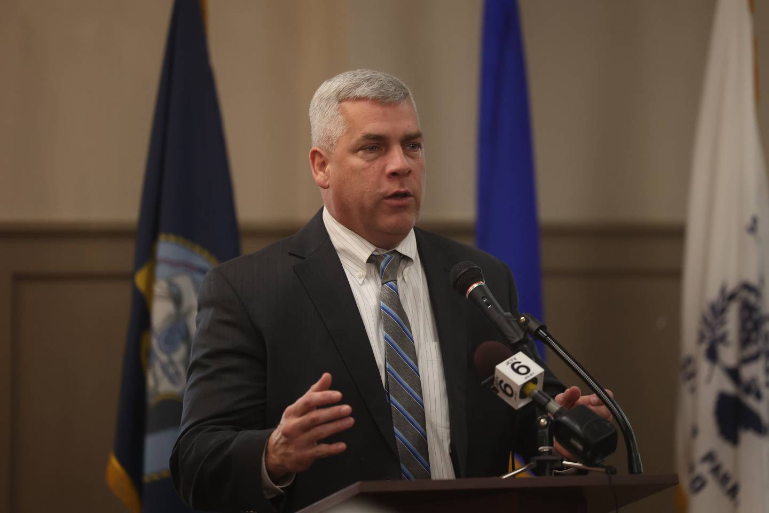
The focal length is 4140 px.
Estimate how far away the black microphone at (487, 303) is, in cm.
597.3
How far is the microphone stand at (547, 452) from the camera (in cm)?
586.9
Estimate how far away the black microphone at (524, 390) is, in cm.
581.9
